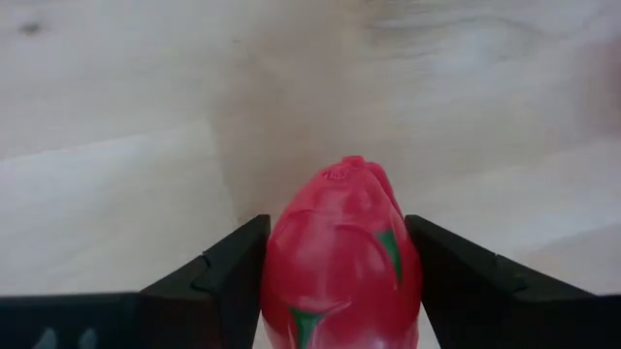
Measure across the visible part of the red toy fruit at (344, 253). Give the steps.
Actual span ~ 4.2 cm
Edge pixels: (267, 253), (415, 253)
Span in the image = 415 - 267 = 148 px
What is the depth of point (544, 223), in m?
0.154
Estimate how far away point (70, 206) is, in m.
0.114
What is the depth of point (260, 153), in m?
0.123
